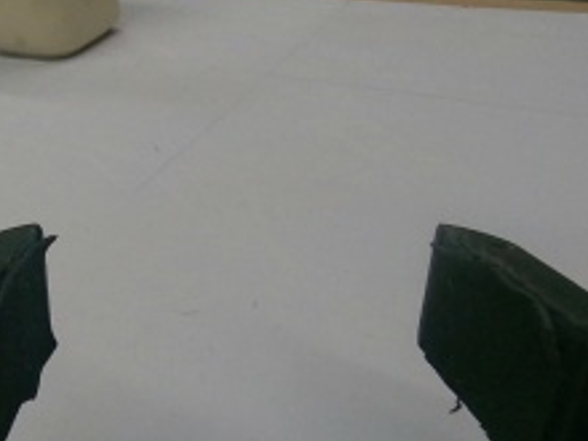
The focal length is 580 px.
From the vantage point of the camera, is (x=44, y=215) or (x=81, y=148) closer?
(x=44, y=215)

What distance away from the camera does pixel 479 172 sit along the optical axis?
10.01 inches

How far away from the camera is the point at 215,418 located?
0.502 ft

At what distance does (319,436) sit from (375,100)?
20.0 cm

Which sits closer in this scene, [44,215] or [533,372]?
[533,372]

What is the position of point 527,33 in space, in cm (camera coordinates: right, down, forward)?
(13.6, -11.1, 38.1)

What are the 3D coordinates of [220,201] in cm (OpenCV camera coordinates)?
(-3.0, -0.8, 23.6)

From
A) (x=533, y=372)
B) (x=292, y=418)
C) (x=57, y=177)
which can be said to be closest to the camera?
(x=533, y=372)

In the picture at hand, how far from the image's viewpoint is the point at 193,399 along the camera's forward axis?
0.516ft

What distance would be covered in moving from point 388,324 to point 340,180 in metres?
0.082

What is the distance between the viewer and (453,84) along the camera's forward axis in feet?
1.068

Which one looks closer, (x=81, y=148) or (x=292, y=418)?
(x=292, y=418)

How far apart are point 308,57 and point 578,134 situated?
0.496 ft

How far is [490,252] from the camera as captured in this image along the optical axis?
0.304 ft

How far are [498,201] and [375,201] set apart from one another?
45 millimetres

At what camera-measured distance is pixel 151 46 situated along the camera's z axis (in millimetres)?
383

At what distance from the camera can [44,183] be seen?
24.7cm

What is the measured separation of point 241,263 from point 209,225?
2.6 centimetres

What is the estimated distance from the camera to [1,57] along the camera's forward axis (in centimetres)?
37.6

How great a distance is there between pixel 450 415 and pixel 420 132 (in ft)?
0.510

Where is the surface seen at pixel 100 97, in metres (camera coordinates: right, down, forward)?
(-0.110, -0.070, 0.320)

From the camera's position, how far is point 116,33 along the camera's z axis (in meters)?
0.404

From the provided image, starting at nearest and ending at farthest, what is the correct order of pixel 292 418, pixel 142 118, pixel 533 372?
pixel 533 372, pixel 292 418, pixel 142 118
